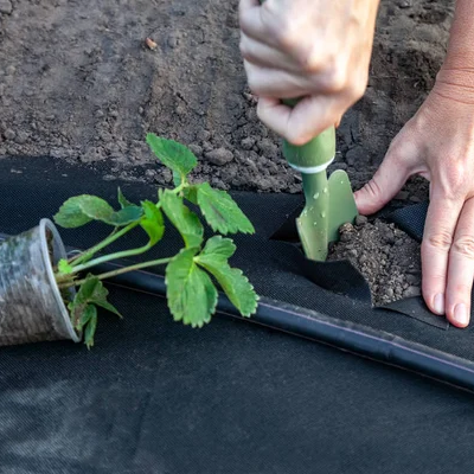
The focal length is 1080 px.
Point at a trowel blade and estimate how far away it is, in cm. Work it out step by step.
Location: (330, 222)
Opposite edges: (306, 255), (347, 175)
Size in the image = sqrt((347 - 306)**2 + (255 - 175)**2) = 90 px
Actual size ~ 6.6 cm
Distance from the camera = focal length * actual size / size in the image = 1080 * 6.6 / 90 = 79.2 cm
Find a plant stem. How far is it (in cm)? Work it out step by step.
Location: (121, 271)
Opposite edges: (59, 287), (173, 257)
Size in the image = sqrt((173 - 59)**2 + (287 - 257)**2) = 118 px
Actual size ~ 7.6 cm
Distance from the camera = focal length * actual size / size in the image = 1080 * 7.6 / 118 = 69.6 cm
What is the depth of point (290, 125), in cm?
65.0
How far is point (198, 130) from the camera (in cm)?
92.1
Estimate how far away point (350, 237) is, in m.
0.81
